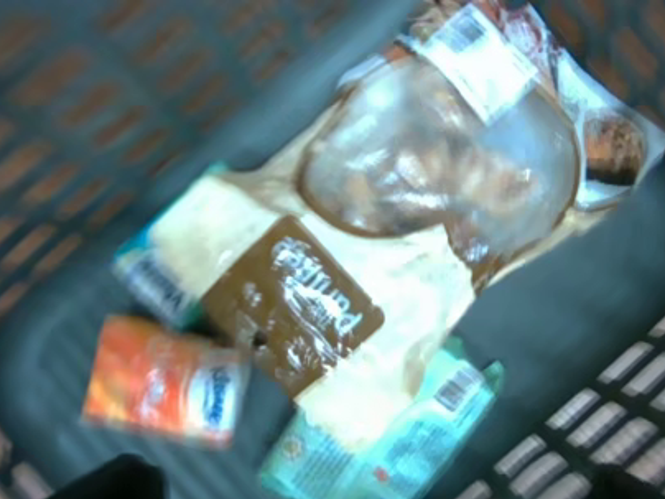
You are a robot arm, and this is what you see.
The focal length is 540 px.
the orange packet near (167,381) width, estimated (cm): 4.8
the orange packet near (167,381) length estimate (cm): 7.6
distance the orange packet near (167,381) to the pale green packet near (361,488) (cm): 11.1
camera depth of the barcode near (463,384) (cm): 27.7
